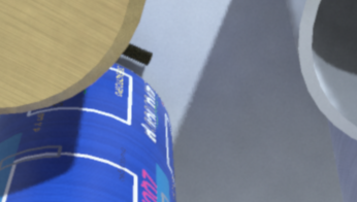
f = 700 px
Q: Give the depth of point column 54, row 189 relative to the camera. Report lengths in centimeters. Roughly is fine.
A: 20 centimeters
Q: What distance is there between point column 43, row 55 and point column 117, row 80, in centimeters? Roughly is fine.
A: 11 centimeters
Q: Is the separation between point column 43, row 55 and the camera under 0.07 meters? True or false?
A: false
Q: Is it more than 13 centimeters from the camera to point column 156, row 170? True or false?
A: true
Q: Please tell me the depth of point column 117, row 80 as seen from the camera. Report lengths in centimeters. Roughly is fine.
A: 26 centimeters
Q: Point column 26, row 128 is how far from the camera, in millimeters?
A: 232 millimeters
